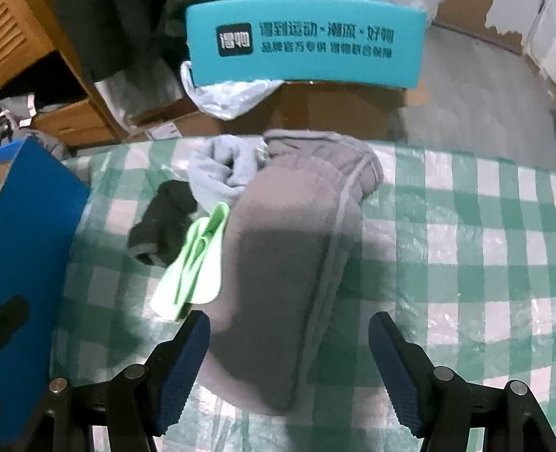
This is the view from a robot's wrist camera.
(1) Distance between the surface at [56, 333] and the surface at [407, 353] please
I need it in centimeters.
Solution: Going straight from the surface at [56, 333] to the surface at [407, 353] covers 30.4cm.
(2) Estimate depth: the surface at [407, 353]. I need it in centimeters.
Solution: The surface at [407, 353] has a depth from the camera of 7.9cm.
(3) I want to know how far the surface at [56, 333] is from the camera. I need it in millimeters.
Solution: Looking through the camera, the surface at [56, 333] is about 205mm away.
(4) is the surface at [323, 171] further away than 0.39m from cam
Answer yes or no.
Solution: no
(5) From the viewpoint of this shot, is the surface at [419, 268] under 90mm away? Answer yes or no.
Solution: no
